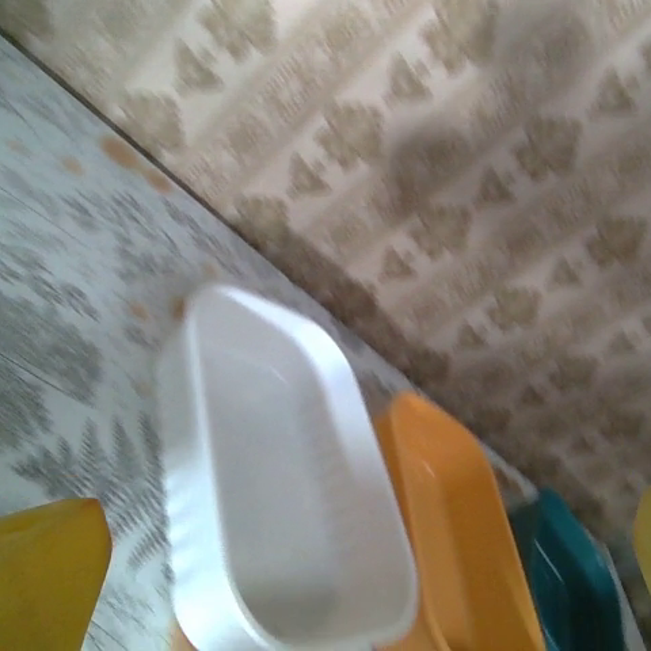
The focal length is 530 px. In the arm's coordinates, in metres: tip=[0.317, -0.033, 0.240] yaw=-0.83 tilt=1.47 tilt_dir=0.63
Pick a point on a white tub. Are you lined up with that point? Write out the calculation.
White tub: pixel (274, 490)
Where the gripper would land if lowered vertically: below the picture
Error right in the picture ≈ 0.129 m
Error up in the picture ≈ 0.198 m
Picture right, in the arm's axes = (cos(yaw), sin(yaw)) = (cos(-0.83), sin(-0.83)) = (0.675, -0.738)
Picture up, in the arm's axes = (-sin(yaw), cos(yaw)) = (0.738, 0.675)
Move = error right × picture right + error up × picture up = 0.129 × (0.675, -0.738) + 0.198 × (0.738, 0.675) = (0.233, 0.038) m
Target = tip + move = (0.317, -0.033) + (0.233, 0.038) = (0.550, 0.005) m
Length of the move = √(0.233² + 0.038²) = 0.236 m
Lined up (within 0.02 m)? 0.236 ≥ 0.02, so no
